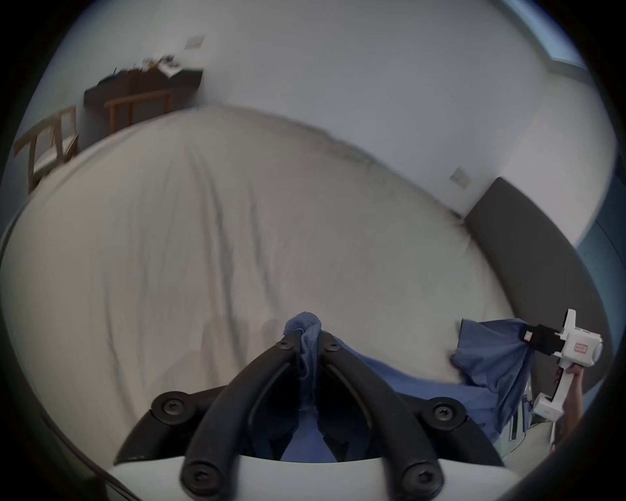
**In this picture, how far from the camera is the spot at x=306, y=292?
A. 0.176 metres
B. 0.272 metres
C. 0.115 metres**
B

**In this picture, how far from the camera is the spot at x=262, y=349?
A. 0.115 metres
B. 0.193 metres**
B

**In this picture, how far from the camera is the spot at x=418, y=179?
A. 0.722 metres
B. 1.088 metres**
B

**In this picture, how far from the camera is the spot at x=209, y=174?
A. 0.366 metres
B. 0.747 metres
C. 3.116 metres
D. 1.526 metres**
A

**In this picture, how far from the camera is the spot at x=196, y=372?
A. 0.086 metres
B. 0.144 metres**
B

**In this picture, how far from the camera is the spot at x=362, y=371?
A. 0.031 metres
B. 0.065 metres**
B

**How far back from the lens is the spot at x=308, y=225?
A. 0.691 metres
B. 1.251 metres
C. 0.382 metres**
C

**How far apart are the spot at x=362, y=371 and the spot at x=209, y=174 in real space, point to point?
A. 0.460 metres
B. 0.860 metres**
A

